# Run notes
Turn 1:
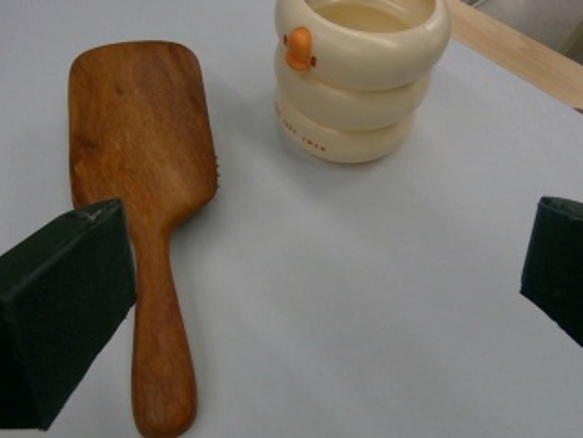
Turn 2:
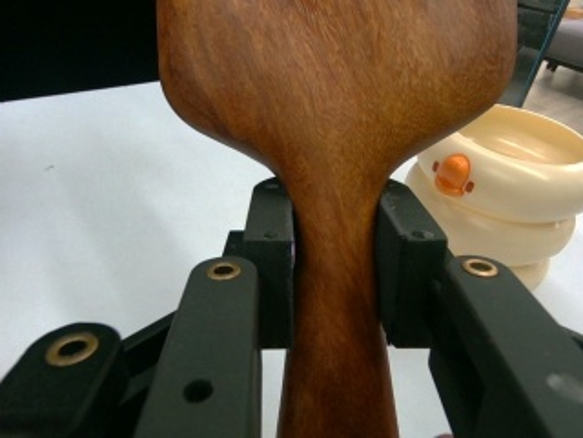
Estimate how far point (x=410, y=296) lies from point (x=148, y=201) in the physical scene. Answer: approx. 0.270 meters
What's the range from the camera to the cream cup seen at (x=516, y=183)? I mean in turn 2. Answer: approx. 0.194 meters
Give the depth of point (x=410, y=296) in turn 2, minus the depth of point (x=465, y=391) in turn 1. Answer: -0.134 meters
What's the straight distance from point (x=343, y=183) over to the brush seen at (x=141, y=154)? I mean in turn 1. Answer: approx. 0.132 meters
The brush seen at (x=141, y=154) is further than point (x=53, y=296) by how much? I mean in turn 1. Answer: approx. 0.162 meters
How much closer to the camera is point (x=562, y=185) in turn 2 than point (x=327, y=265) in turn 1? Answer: 0.050 meters
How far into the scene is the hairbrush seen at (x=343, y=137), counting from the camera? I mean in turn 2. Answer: approx. 0.077 meters
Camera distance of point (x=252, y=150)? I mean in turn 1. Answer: approx. 0.287 meters
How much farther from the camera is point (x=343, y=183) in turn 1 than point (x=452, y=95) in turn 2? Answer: 0.202 meters
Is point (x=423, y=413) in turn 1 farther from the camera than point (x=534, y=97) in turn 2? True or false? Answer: false
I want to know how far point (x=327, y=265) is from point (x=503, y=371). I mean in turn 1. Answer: approx. 0.114 meters
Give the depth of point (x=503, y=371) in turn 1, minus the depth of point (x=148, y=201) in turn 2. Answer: -0.093 meters
